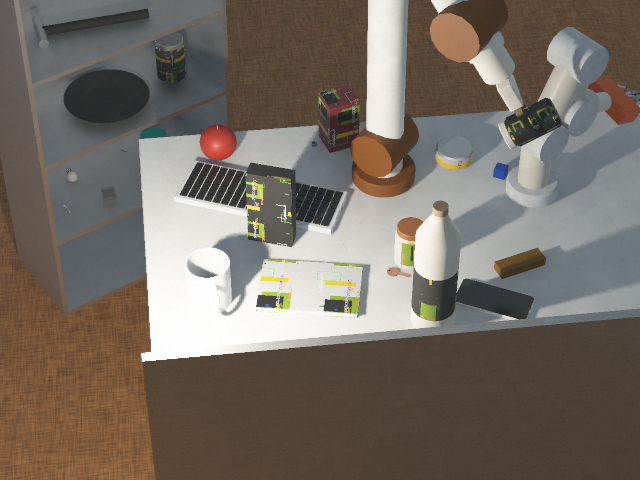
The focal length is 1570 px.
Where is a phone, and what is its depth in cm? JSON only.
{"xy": [494, 300], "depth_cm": 320.8}
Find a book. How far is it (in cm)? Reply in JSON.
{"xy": [309, 288], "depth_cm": 322.6}
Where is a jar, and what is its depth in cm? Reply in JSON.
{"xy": [537, 118], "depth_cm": 311.7}
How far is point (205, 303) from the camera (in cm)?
316.6
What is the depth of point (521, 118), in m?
3.08
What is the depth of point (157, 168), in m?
3.51
